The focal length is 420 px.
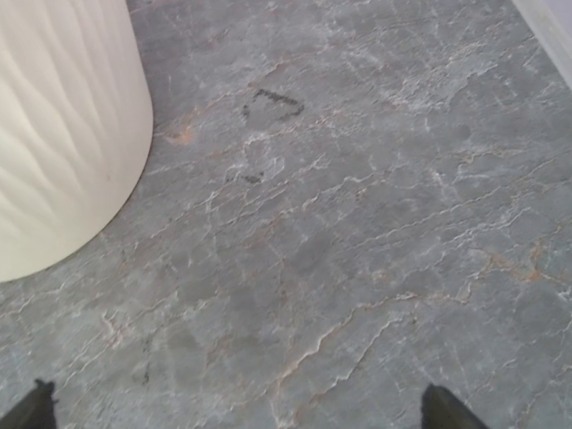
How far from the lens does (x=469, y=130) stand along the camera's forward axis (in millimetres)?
336

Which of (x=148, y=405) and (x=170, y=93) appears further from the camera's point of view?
(x=170, y=93)

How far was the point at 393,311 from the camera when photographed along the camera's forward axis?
0.934 ft

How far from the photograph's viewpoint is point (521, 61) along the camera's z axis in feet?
1.19

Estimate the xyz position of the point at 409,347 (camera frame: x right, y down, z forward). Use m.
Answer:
(0.074, 0.075, 0.278)

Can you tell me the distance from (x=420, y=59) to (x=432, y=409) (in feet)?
1.04

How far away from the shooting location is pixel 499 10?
383mm

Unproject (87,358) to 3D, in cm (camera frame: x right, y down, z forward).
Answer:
(-12.7, 8.5, 26.2)

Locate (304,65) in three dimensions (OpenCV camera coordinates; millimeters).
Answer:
(14, -120, 351)

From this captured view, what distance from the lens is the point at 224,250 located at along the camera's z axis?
0.29 metres

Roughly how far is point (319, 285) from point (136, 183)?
0.15m

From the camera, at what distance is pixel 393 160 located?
12.72 inches

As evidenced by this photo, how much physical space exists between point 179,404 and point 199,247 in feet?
0.30

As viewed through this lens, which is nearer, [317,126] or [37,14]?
[37,14]

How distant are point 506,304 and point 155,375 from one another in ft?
0.74

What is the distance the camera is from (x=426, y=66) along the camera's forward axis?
357mm

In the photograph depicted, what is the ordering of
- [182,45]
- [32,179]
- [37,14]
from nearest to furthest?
1. [37,14]
2. [32,179]
3. [182,45]

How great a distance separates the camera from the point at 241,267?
11.36 inches

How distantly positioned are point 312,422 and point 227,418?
50mm

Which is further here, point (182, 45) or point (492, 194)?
point (182, 45)

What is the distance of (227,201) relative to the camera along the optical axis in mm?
304

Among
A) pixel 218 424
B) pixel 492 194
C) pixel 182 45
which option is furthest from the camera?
pixel 182 45

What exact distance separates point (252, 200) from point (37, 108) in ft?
0.54
